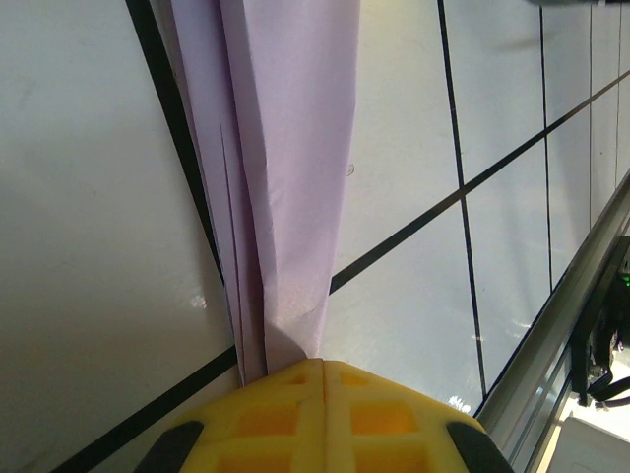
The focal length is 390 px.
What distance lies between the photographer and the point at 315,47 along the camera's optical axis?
8.3 cm

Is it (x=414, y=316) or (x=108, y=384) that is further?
(x=414, y=316)

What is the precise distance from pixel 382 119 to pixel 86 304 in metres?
0.084

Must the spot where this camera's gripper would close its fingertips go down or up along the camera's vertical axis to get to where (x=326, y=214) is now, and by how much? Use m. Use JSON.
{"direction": "up", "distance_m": 0.040}

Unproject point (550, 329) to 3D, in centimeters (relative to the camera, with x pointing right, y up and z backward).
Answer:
(14.9, -5.7, -24.3)

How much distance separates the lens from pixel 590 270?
0.312m

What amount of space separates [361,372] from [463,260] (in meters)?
0.084

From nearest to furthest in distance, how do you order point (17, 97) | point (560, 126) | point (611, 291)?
1. point (17, 97)
2. point (560, 126)
3. point (611, 291)

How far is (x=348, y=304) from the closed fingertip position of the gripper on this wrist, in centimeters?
2.1

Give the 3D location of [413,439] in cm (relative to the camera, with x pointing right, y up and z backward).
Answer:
(1.5, -3.1, -5.9)

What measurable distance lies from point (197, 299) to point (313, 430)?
0.103 feet

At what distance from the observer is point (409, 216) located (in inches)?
4.78

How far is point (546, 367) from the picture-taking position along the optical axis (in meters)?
0.243

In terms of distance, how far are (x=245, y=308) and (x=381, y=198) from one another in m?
0.052

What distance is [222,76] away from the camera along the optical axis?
2.80 inches

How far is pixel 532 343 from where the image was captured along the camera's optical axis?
8.62 inches

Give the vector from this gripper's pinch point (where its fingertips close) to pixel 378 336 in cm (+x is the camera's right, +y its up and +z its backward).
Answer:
(1.8, 0.5, -2.2)

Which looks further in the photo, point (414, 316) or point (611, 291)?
point (611, 291)

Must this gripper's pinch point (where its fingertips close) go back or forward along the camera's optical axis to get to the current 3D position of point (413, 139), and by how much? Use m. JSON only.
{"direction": "forward", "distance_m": 0.026}

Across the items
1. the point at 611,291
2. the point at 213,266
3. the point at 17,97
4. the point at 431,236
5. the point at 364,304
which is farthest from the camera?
the point at 611,291

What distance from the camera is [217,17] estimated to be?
0.227 feet

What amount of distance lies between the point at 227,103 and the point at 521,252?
175 millimetres

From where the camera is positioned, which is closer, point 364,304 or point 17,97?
point 17,97

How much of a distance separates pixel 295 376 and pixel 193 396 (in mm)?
21

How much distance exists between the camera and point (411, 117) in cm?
11.8

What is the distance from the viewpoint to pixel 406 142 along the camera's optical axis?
117mm

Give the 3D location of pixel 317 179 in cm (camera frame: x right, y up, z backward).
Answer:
(0.1, 1.3, -8.8)
